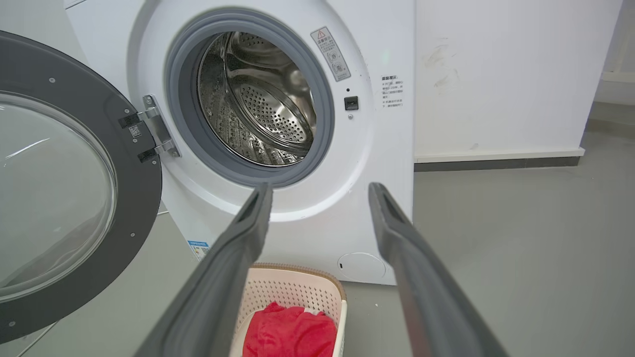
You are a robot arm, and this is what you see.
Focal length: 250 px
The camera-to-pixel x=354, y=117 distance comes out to 424mm.
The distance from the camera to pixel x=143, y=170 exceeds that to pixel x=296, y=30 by 123mm.
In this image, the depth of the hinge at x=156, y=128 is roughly 519mm.
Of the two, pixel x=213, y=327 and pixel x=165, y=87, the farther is pixel x=165, y=87.
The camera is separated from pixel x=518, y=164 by 955mm.
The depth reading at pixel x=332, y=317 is 559mm.
